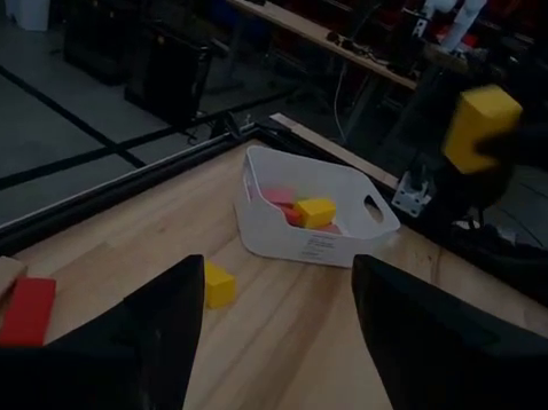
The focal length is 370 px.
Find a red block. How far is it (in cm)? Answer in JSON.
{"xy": [26, 321], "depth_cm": 28.9}
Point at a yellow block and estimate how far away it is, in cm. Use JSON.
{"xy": [487, 115], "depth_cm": 27.2}
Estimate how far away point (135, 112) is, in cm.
255.9
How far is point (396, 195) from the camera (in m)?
0.68
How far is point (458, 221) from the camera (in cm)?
64.4
